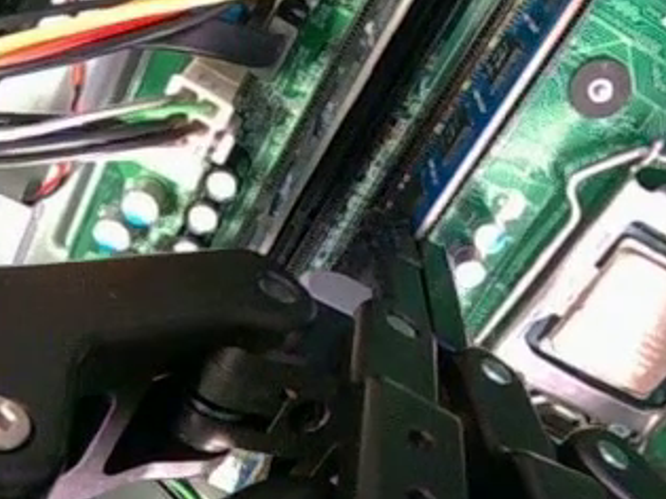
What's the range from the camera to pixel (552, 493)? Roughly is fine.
10 centimetres

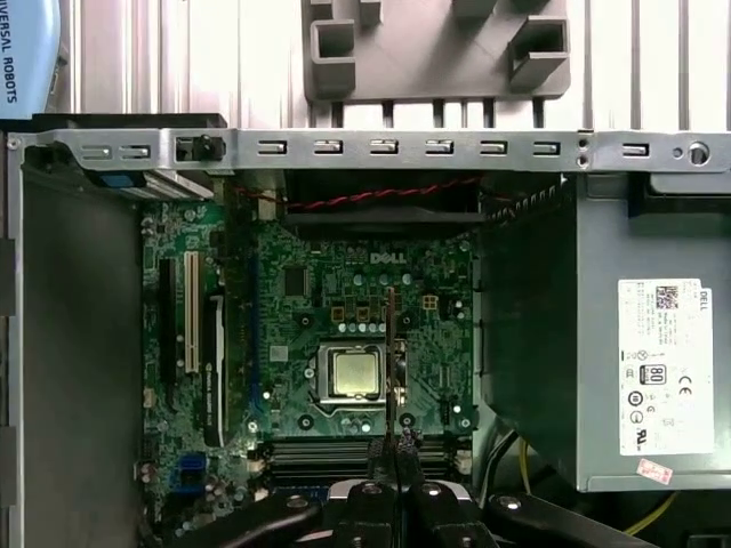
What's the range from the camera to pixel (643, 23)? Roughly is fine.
36 centimetres

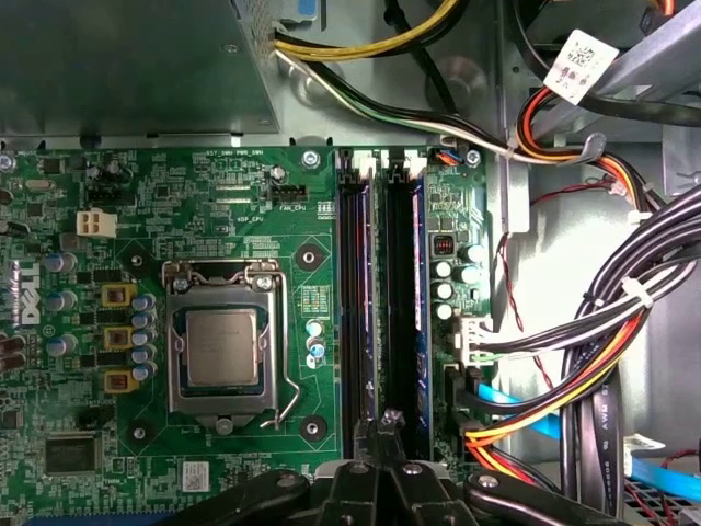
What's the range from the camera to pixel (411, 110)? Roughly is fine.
19 centimetres

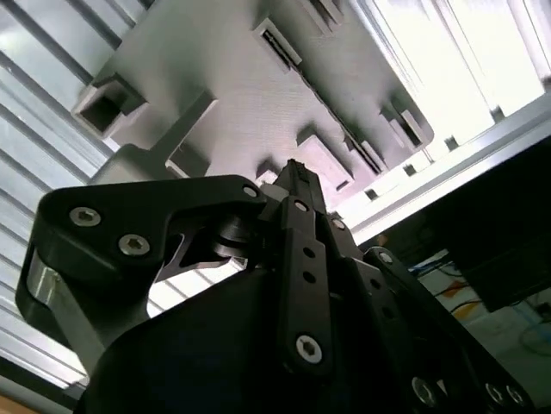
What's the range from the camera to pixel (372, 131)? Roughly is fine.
28 centimetres

